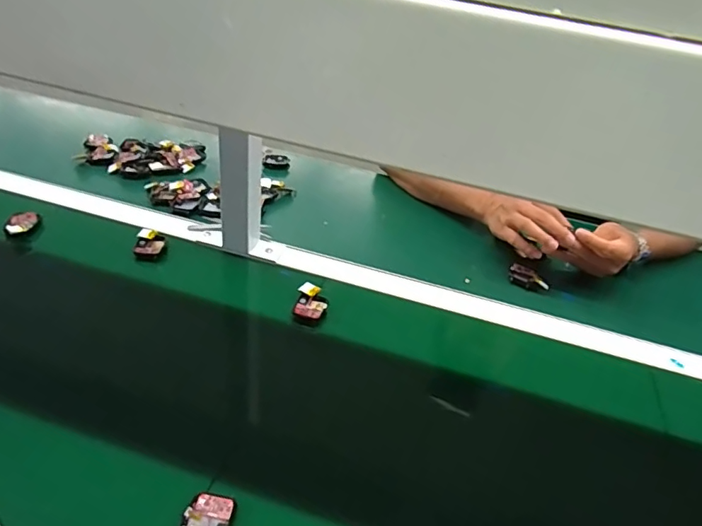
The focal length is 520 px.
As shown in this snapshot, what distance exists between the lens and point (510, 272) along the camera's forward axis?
0.715 meters

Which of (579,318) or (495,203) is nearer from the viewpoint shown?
(579,318)

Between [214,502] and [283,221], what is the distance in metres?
0.436

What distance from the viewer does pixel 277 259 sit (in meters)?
0.703

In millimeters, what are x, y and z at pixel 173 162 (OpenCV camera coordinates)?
(-292, -166, 853)

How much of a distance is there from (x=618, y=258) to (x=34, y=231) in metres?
0.772

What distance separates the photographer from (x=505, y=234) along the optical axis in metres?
0.715

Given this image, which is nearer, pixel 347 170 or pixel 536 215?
pixel 536 215

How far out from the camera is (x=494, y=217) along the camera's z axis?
2.458 ft

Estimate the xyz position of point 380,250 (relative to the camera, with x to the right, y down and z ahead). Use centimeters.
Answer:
(4.3, -1.8, 75.4)

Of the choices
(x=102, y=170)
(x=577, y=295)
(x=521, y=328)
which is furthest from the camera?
(x=102, y=170)

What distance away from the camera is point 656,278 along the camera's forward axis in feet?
2.556

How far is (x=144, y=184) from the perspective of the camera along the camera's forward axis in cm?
78.9

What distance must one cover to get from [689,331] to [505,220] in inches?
10.93

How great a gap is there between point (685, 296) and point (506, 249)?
0.847ft

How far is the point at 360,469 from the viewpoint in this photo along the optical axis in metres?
0.901

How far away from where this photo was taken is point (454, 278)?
2.323ft

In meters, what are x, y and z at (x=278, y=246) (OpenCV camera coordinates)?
(-0.100, -0.023, 0.716)

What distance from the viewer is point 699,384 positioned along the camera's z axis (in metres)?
0.598

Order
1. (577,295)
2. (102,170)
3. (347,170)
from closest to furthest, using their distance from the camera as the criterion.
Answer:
(577,295)
(102,170)
(347,170)

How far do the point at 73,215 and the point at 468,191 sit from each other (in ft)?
1.886

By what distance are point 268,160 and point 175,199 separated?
8.16 inches

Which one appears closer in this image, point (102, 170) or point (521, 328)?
point (521, 328)
